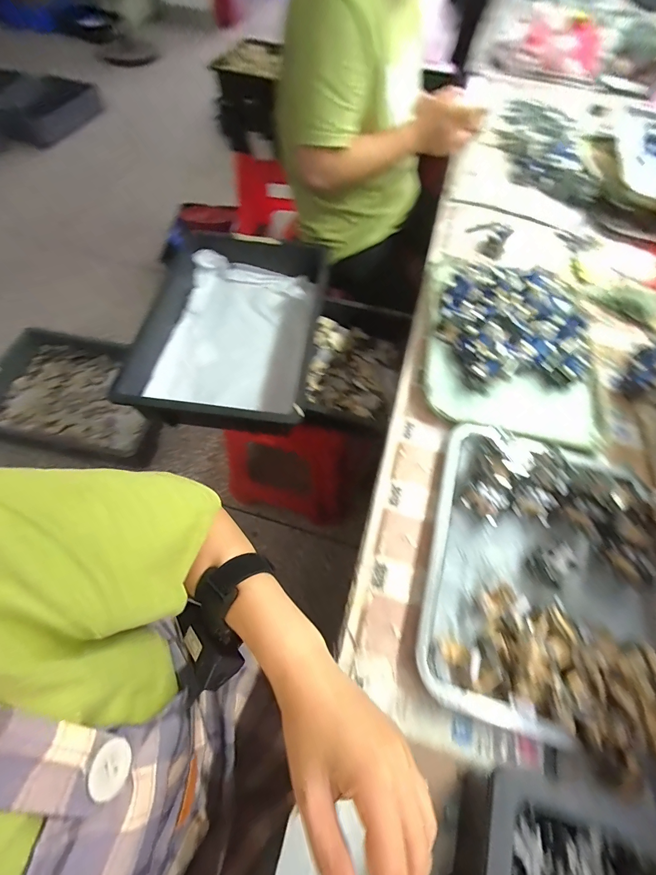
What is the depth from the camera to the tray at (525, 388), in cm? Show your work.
Edges: (427, 294), (601, 442)
Actual size across the line of sight ≈ 34.8 cm
Apparent size = √((601 − 427)² + (442 − 294)²) = 228 px
Focal length ≈ 360 px
Distance = focal length × actual size ÷ apparent size = 360 × 34.8 ÷ 228 = 54.9 cm
